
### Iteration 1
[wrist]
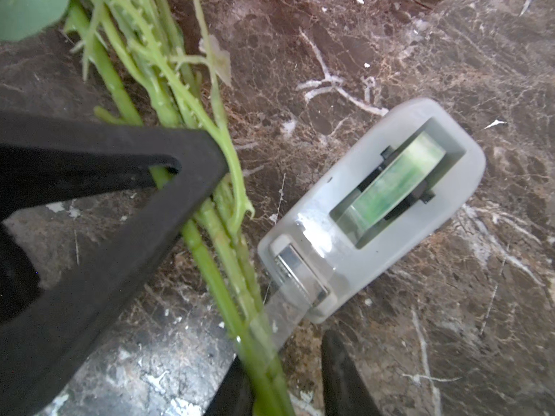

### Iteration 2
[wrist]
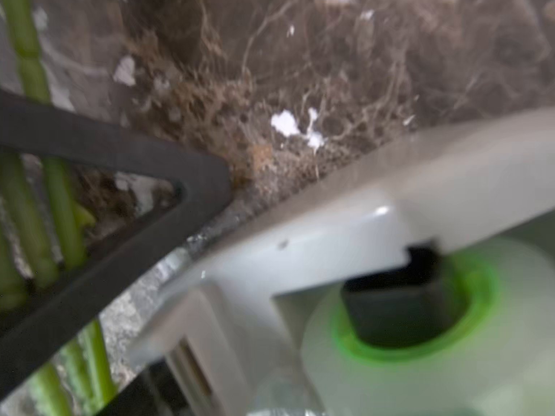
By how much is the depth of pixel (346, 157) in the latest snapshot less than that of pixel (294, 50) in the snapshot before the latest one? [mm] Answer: 89 millimetres
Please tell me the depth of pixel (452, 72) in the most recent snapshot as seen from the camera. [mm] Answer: 81 millimetres
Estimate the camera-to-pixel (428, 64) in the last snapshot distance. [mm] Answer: 81 millimetres
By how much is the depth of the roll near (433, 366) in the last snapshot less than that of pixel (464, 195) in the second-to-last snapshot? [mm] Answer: 62 millimetres
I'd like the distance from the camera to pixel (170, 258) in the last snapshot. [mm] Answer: 103 millimetres
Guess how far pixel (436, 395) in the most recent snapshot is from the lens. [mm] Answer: 41 millimetres
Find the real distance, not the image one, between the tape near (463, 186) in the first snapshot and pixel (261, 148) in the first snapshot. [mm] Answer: 114 millimetres
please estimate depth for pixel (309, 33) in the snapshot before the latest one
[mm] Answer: 181 millimetres
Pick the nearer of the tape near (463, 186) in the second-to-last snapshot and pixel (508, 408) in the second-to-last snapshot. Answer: the tape near (463, 186) in the second-to-last snapshot
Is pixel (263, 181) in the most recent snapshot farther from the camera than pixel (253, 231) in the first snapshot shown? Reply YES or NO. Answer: NO
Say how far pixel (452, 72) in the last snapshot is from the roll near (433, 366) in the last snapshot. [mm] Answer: 87 millimetres
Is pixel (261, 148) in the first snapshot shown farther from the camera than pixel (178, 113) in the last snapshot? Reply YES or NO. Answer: YES
